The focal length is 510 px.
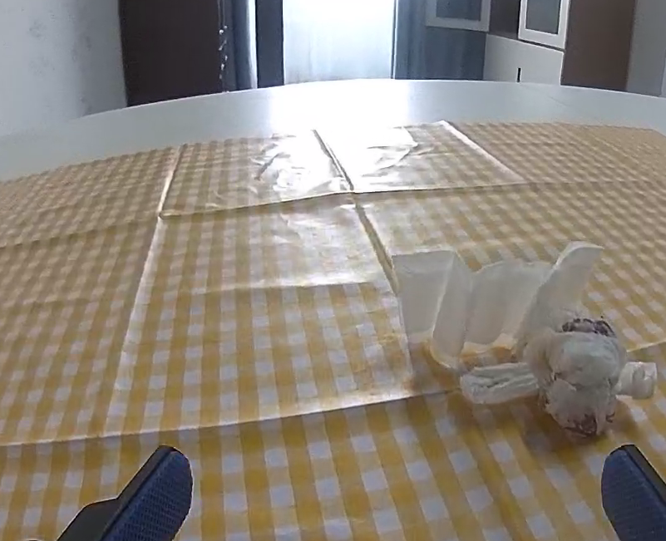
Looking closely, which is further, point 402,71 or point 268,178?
point 402,71

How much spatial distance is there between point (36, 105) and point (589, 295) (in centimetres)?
143.5

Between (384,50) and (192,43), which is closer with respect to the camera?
(192,43)

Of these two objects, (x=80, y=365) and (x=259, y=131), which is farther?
(x=259, y=131)

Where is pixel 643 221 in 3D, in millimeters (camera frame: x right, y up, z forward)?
(311, 56, 447)

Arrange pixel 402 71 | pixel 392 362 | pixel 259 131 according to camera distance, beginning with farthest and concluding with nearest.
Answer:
pixel 402 71
pixel 259 131
pixel 392 362

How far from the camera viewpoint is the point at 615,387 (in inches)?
8.75

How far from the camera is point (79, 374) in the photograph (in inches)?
11.32

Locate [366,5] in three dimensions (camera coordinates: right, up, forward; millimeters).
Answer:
(182, 1841, 3198)

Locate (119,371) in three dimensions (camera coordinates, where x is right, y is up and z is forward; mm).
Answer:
(-132, -59, 289)

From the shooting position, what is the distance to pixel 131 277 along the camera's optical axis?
38.3cm

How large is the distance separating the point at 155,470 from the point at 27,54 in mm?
1451

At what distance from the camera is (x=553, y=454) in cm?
22.1

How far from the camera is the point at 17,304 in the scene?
36.0 centimetres

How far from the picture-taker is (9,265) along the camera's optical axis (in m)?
0.419

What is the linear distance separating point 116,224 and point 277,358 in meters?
0.264

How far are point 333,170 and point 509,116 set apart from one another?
387 millimetres

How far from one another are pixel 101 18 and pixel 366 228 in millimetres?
1886

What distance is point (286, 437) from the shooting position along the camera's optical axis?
243mm

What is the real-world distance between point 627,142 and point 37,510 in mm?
841

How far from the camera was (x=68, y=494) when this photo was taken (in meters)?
0.211

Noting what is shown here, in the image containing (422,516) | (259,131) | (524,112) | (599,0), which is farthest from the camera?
(599,0)

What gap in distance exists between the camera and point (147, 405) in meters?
0.264
